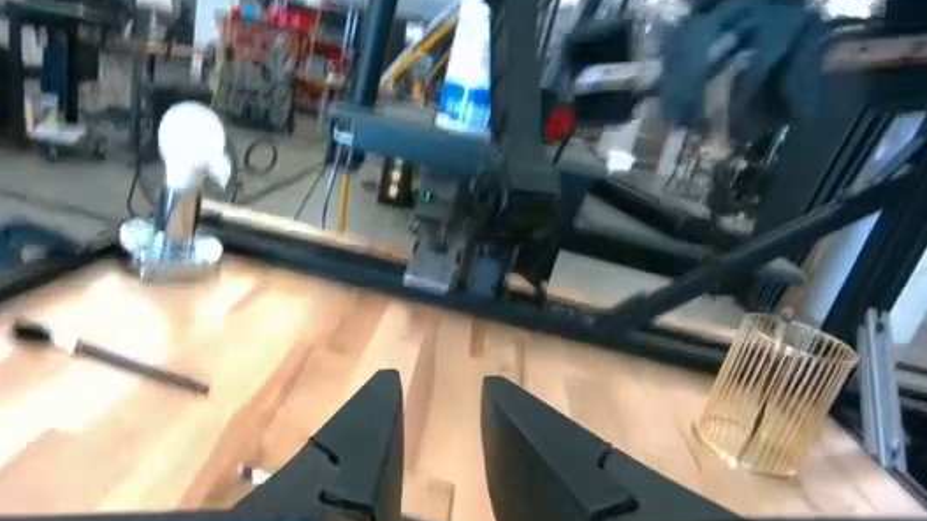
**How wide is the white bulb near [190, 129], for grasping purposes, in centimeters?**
I'd say 6 centimeters.

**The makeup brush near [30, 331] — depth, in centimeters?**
The depth is 40 centimeters.

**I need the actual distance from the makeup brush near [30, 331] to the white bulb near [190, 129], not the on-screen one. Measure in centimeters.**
That's roughly 22 centimeters.

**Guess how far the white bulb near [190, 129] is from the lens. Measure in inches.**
About 20 inches from the camera.

